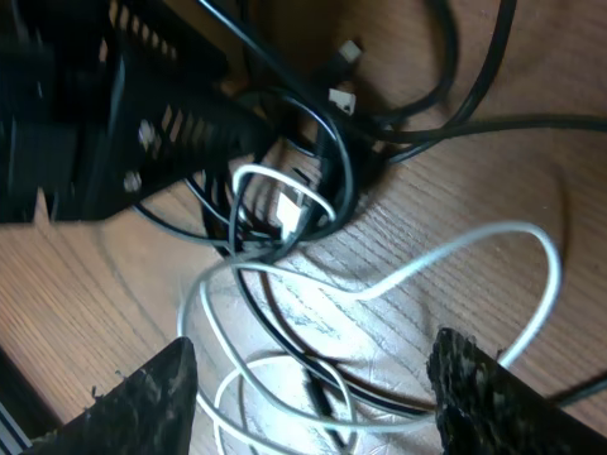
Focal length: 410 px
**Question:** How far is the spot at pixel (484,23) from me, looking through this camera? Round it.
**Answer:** Around 16 cm.

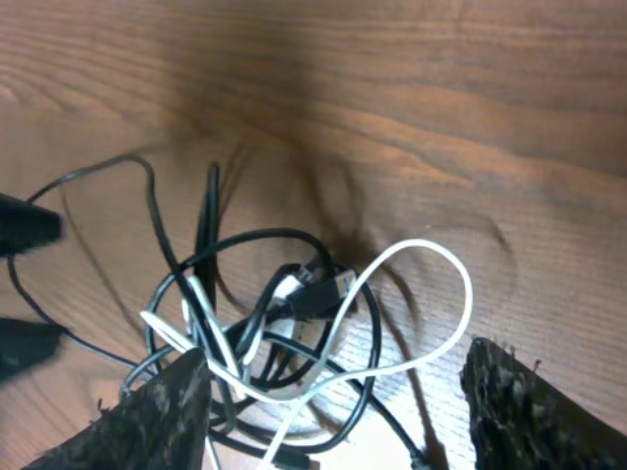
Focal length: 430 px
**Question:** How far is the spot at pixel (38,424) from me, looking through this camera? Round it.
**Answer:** Around 37 cm.

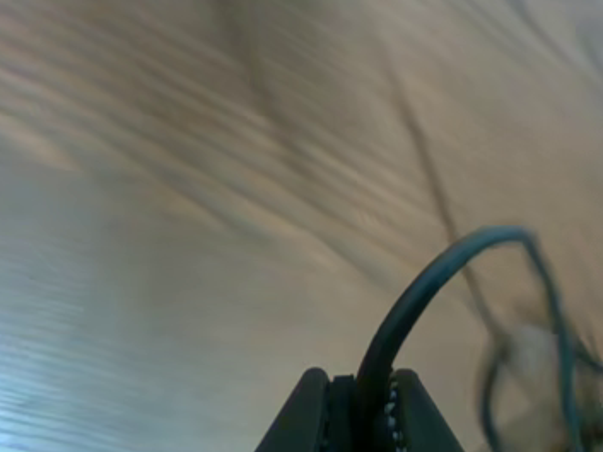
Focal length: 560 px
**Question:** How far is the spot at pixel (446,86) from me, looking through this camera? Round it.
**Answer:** Around 37 cm.

